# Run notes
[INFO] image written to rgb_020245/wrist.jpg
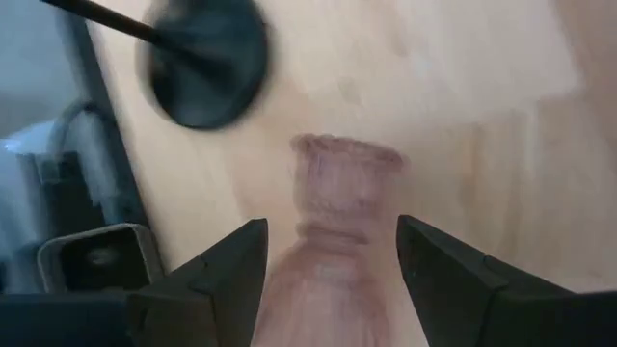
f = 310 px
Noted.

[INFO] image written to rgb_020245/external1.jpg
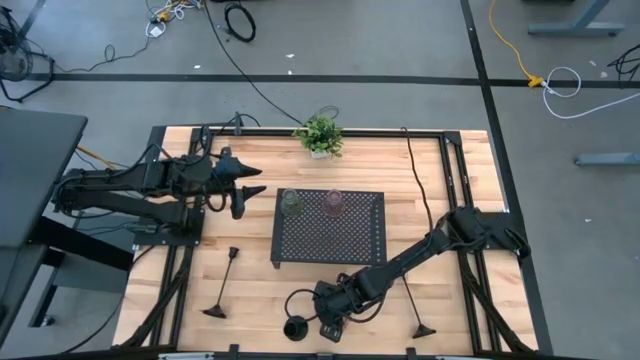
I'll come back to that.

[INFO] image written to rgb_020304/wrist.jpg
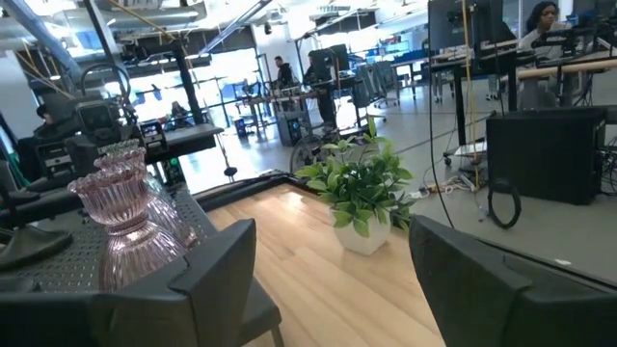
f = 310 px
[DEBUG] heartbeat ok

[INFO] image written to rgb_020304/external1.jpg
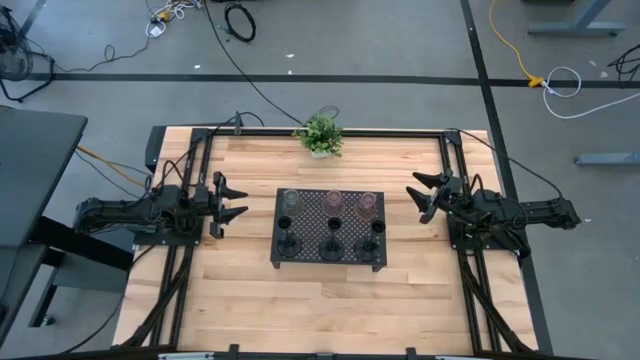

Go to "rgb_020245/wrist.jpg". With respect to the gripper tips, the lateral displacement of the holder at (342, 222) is 5 mm right.
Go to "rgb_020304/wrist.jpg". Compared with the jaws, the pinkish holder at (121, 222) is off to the left.
